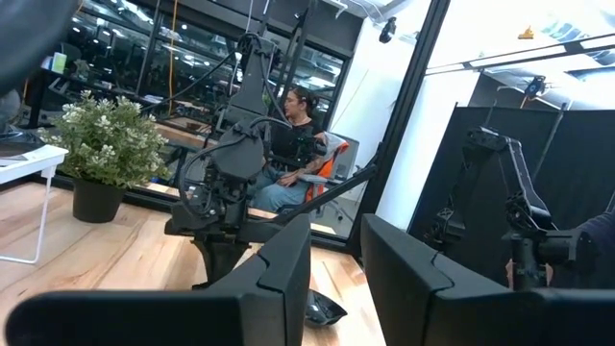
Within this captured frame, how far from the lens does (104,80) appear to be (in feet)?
11.445

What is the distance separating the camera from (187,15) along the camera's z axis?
11.618 feet

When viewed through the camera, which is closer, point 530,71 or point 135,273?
point 135,273

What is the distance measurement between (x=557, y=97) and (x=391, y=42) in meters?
1.776

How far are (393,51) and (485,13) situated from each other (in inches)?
40.24

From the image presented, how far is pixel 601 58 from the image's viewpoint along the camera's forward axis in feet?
8.347

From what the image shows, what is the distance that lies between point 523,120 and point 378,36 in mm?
2091

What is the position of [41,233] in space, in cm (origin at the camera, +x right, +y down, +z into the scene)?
(-35.2, 7.4, 40.4)

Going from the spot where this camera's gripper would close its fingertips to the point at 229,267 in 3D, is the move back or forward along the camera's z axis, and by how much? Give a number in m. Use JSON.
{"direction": "forward", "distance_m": 0.299}

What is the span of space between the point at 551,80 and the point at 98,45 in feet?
15.909

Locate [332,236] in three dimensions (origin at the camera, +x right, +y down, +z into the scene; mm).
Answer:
(57, 155, 800)

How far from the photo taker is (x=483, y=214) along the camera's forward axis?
2094mm

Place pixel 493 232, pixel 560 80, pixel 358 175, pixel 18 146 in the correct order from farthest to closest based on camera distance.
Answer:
pixel 560 80, pixel 493 232, pixel 358 175, pixel 18 146

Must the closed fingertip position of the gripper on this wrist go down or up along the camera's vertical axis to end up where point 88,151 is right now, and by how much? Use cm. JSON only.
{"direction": "up", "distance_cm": 5.8}

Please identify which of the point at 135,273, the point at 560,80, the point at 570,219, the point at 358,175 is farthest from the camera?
the point at 560,80

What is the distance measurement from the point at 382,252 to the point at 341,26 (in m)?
3.895

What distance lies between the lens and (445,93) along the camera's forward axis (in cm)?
339.5

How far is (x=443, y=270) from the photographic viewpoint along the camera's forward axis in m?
0.066

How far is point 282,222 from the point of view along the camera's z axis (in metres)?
0.736

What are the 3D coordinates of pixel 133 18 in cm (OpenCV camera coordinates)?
(-198.5, -177.1, 346.7)

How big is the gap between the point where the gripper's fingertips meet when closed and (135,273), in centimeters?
44.5

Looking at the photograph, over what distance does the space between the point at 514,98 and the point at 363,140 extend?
1.663 m

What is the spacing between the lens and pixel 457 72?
3359mm

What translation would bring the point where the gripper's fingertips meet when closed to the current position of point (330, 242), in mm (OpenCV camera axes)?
(40, 145, 664)

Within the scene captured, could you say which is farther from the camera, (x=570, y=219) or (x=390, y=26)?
(x=390, y=26)

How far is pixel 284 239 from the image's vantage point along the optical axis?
8.3 centimetres

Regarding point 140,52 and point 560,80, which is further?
point 140,52
